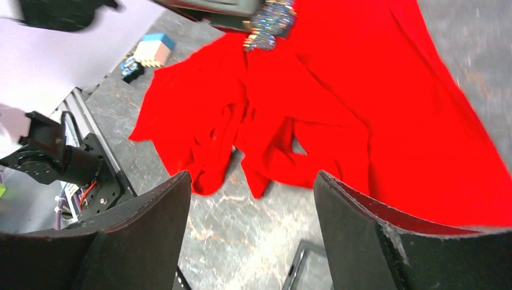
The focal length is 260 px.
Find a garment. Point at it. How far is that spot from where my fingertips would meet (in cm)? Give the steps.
Where the fingertips would meet: pixel (251, 175), depth ≈ 15.0 cm
Garment: pixel (351, 90), depth ≈ 32.7 cm
Ahead = object depth − fingertip depth = 32.7 − 15.0 = 17.7 cm
Right of the fingertips ≈ 12.3 cm
Down from the fingertips ≈ -8.7 cm
Distance = √(ahead² + right² + down²) = √(17.7² + 12.3² + (-8.7)²) = 23.2 cm
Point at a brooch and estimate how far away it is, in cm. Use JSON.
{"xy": [272, 19], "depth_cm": 16.1}
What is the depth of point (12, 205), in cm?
58.2
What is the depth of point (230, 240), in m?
0.331
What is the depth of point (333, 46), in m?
0.366
